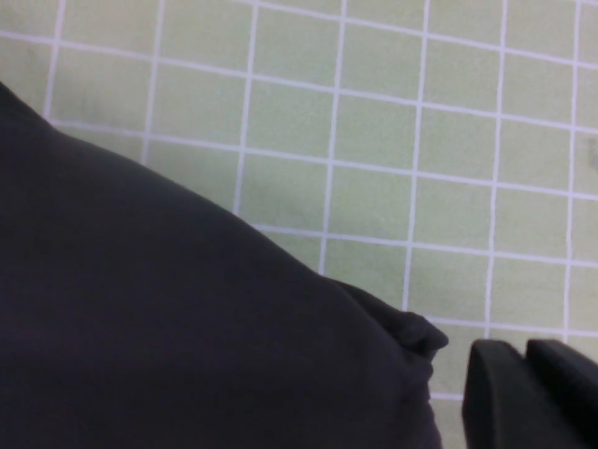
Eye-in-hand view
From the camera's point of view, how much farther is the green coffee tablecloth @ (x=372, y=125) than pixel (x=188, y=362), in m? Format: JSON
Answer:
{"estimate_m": 0.050}
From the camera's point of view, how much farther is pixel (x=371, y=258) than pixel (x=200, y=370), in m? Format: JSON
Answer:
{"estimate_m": 0.043}
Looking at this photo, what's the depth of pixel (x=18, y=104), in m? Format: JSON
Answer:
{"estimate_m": 0.268}
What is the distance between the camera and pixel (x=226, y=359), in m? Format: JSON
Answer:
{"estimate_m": 0.253}
